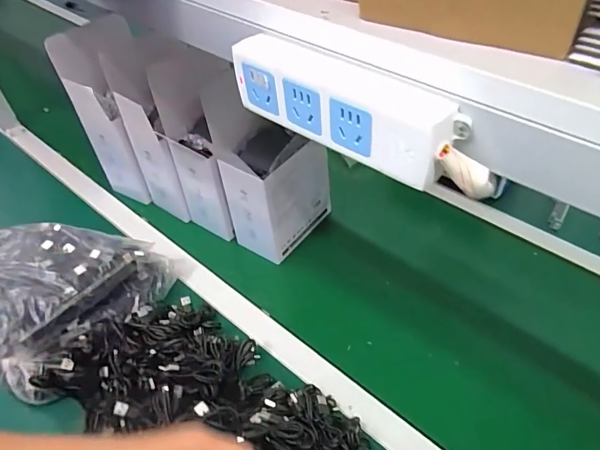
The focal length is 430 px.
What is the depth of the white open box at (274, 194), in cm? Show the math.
Edge pixels: (275, 125), (275, 263)
True size ≈ 23.8 cm
Size in pixels = 263 − 125 = 138 px
Distance = focal length × true size ÷ size in pixels = 430 × 23.8 ÷ 138 = 74.2 cm
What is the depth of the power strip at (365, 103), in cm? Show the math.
Edge pixels: (232, 49), (440, 148)
True size ≈ 15.7 cm
Size in pixels = √((440 − 232)² + (148 − 49)²) = 230 px
Distance = focal length × true size ÷ size in pixels = 430 × 15.7 ÷ 230 = 29.4 cm
